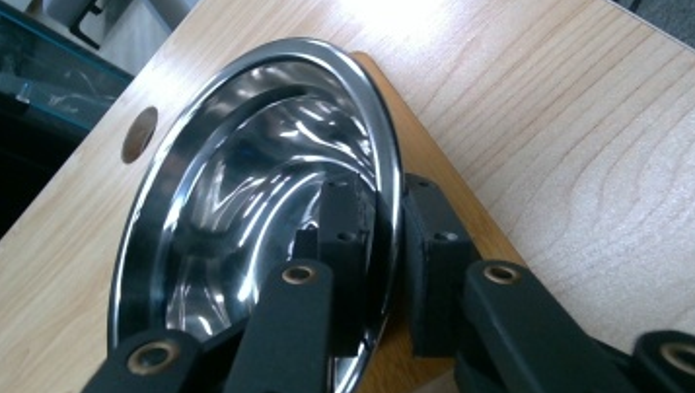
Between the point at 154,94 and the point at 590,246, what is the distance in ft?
1.064

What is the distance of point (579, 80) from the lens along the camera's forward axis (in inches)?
5.21

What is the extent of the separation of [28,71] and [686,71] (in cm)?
183.8

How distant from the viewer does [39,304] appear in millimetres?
331

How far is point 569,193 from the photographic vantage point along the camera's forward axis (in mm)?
123

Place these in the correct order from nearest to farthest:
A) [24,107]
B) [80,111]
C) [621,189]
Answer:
[621,189] < [24,107] < [80,111]

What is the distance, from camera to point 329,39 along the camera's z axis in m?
0.215

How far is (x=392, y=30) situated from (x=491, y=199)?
97 millimetres

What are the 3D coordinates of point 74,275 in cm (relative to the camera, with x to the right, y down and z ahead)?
(-20.1, 5.8, 30.9)

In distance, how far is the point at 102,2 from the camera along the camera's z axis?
8.921ft

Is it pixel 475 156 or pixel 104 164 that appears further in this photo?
pixel 104 164

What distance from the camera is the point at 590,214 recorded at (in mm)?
118

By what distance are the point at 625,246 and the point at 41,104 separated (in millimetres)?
1586

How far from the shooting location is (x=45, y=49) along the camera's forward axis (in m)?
1.495

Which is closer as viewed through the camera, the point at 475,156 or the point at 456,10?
the point at 475,156

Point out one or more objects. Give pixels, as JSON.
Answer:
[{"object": "steel bowl", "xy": [242, 191]}, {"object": "brown mat", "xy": [437, 178]}]

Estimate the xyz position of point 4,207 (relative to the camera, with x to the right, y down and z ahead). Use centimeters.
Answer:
(-96.6, 3.0, 116.7)

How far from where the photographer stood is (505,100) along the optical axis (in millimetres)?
145
